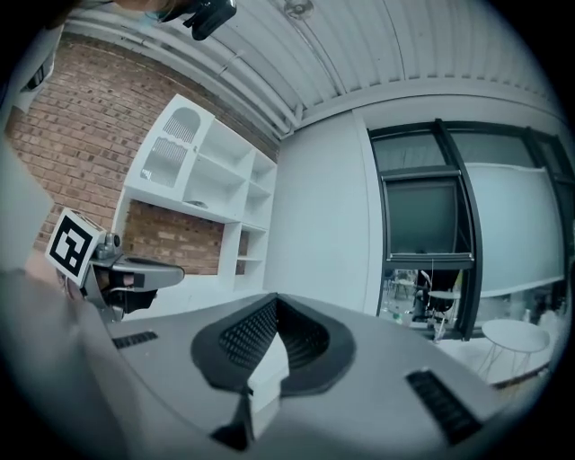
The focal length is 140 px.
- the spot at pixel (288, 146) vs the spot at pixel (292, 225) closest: spot at pixel (292, 225)
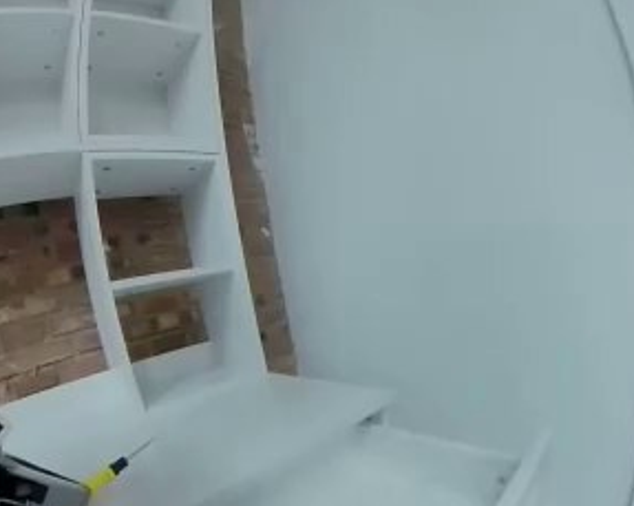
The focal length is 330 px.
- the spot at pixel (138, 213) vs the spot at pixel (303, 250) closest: spot at pixel (138, 213)
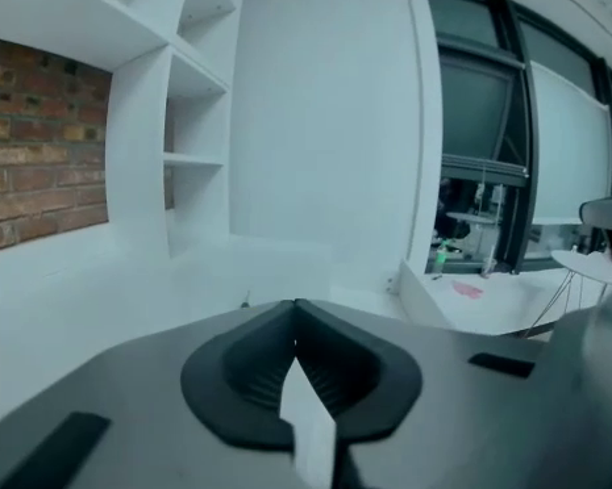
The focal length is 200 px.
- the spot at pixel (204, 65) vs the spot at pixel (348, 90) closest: spot at pixel (204, 65)
